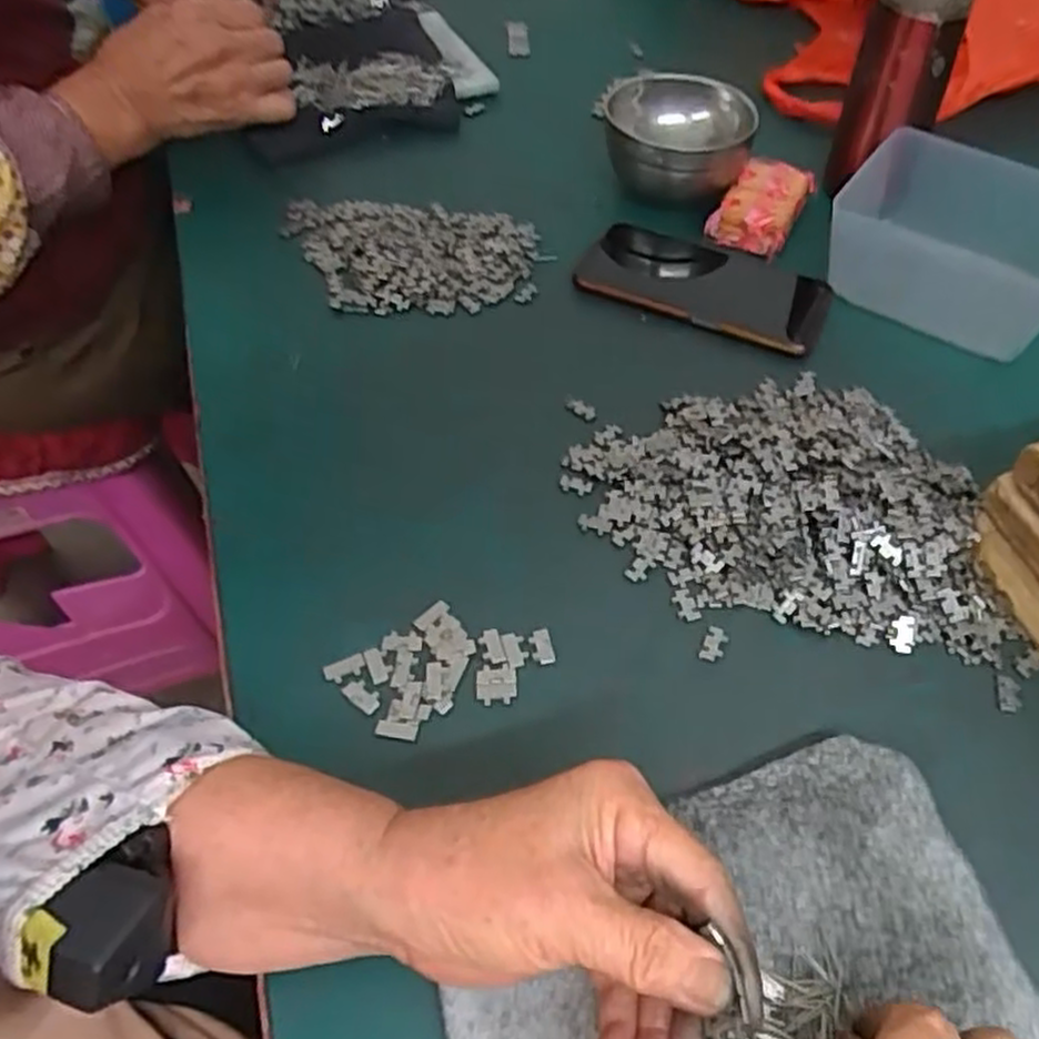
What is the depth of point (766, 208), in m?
0.586
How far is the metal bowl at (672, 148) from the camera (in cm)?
60.3
